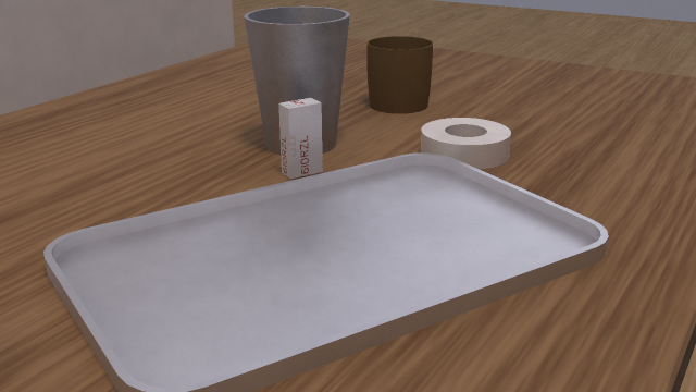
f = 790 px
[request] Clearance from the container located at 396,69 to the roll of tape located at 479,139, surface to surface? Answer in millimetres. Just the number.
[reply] 79
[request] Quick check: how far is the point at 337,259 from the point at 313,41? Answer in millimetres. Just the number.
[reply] 192
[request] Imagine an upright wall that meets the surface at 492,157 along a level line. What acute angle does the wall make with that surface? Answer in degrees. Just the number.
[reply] 0
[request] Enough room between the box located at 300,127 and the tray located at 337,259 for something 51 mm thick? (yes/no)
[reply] no
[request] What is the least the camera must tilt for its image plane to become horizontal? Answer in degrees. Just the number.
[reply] 67
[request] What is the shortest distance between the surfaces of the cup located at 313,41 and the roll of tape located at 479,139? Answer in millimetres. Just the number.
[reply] 66
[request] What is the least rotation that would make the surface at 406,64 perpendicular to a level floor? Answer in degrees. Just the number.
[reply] 1
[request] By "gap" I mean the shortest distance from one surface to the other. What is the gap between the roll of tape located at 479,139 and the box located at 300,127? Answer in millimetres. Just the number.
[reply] 81
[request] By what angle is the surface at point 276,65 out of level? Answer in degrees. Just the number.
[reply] 83
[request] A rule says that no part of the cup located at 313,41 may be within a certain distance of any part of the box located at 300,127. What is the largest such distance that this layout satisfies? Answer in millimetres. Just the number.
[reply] 18
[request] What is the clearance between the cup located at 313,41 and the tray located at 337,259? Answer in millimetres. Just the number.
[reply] 59
